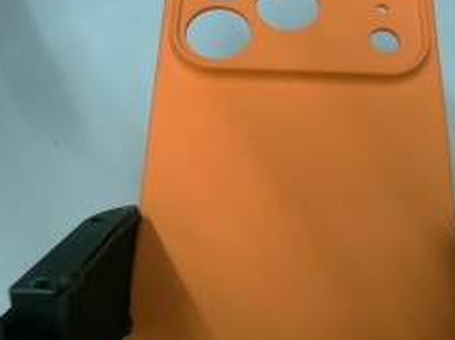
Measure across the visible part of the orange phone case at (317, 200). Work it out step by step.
Actual span ≈ 6.5 cm
Edge pixels: (142, 200), (454, 200)
Span in the image = 454 - 142 = 312 px
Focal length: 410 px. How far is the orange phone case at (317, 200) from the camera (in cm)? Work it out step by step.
Distance = focal length * actual span / span in the image = 410 * 6.5 / 312 = 8.5 cm
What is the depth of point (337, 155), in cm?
8.8
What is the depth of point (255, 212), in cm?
8.5
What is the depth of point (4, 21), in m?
0.185
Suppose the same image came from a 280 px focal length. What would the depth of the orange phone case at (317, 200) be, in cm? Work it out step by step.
Distance = focal length * actual span / span in the image = 280 * 6.5 / 312 = 5.8 cm
